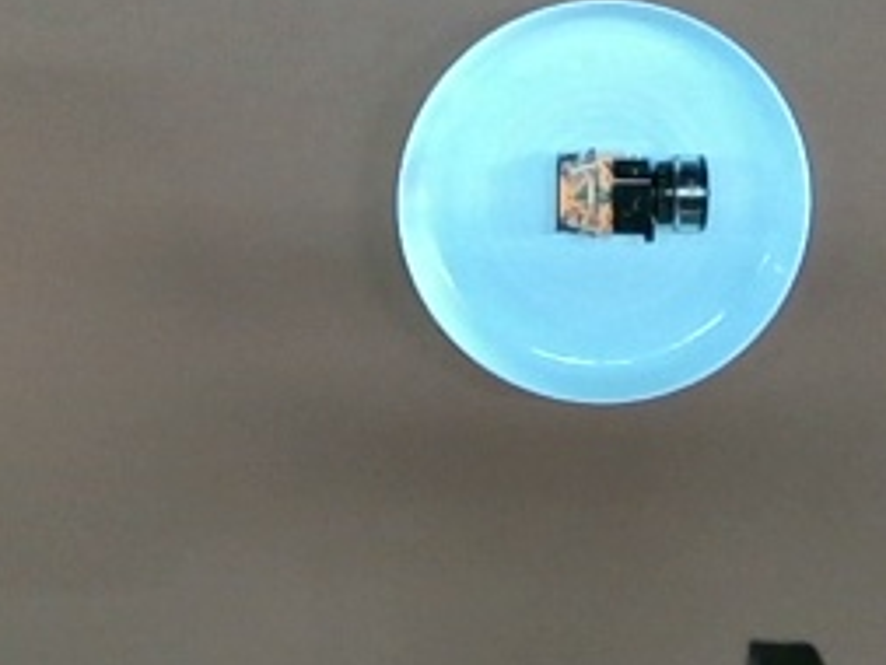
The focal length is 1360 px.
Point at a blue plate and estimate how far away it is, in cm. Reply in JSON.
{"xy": [576, 316], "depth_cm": 62.8}
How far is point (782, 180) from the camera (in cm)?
60.3
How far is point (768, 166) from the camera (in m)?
0.60
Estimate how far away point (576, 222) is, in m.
0.61
